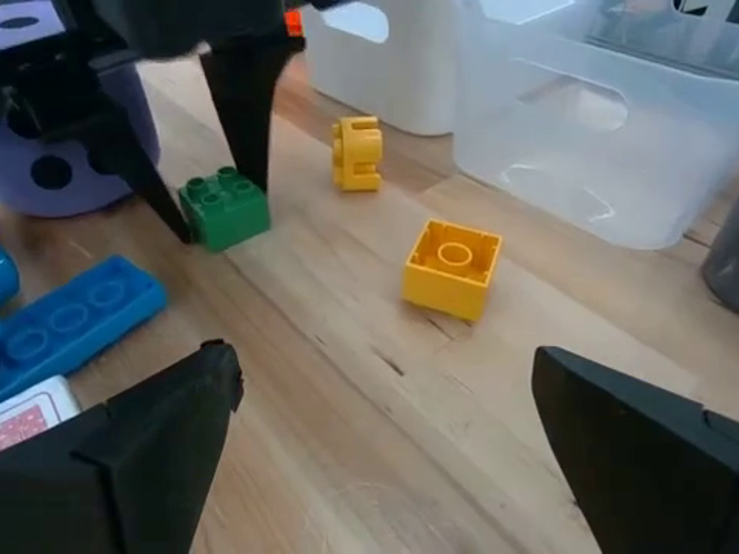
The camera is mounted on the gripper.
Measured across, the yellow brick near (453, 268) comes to 0.03 m.
